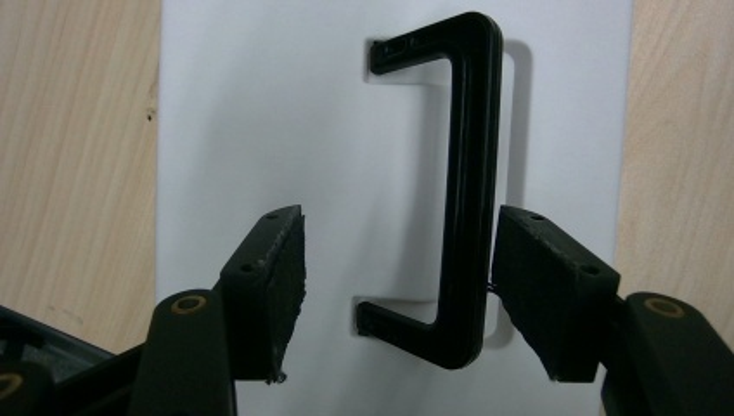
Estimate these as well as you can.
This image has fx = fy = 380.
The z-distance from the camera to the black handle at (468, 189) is 10.9 centimetres.
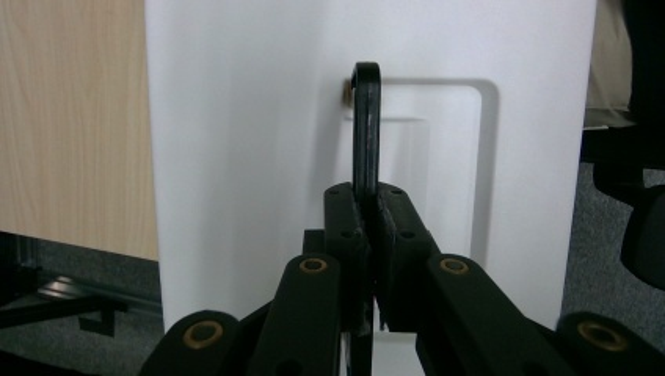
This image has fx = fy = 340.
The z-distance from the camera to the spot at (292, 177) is 12.9 centimetres.
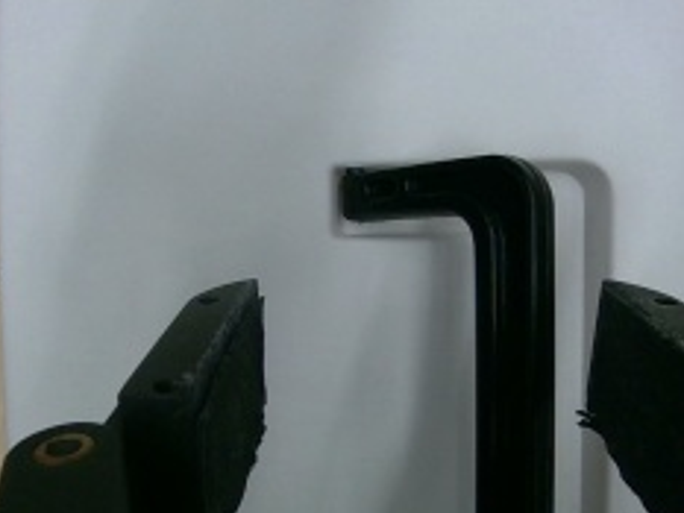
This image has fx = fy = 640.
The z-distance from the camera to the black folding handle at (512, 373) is 10.9 centimetres.
